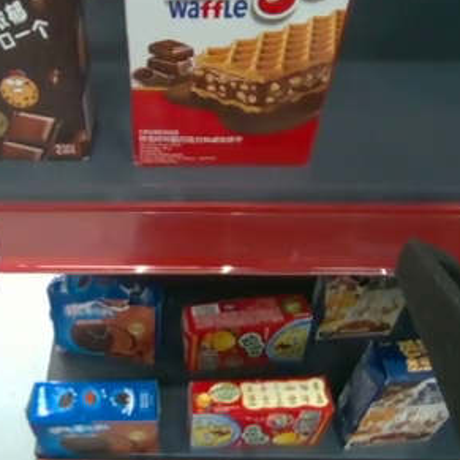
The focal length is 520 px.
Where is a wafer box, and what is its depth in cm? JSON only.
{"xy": [234, 48], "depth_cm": 22.3}
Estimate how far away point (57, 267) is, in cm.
28.0
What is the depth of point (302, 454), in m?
0.557
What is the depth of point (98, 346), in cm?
61.9
